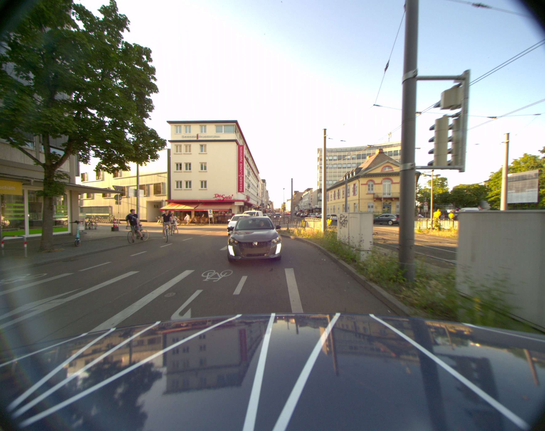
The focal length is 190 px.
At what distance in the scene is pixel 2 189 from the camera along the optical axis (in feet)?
27.9

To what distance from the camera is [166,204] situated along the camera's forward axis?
30702mm

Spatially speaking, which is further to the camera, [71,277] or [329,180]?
[329,180]

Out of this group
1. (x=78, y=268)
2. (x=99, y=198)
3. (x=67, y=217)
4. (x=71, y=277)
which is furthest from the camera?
(x=99, y=198)

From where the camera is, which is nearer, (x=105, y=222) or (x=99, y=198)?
(x=105, y=222)

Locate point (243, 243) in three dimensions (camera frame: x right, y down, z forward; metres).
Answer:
(-0.86, 0.75, 5.54)

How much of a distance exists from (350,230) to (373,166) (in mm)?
38901

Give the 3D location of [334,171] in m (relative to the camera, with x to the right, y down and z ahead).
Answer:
(24.04, -18.08, 75.39)

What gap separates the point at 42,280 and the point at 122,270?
1762mm

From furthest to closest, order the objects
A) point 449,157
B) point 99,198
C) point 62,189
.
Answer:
point 99,198 > point 62,189 > point 449,157

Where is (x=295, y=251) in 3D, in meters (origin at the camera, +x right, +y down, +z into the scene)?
(0.95, 1.44, 8.23)

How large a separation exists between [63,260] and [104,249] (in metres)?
2.28

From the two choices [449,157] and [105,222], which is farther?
[105,222]

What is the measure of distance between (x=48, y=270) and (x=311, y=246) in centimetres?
939

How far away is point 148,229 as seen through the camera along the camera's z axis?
21061mm

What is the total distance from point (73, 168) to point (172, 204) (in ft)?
53.3

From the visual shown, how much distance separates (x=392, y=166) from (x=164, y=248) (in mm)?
40077

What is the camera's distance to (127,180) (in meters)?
34.5

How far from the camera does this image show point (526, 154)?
174ft

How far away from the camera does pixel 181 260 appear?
7105 mm

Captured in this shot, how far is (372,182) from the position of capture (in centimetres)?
4090

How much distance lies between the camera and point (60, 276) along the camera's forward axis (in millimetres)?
5572

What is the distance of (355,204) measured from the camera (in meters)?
41.2
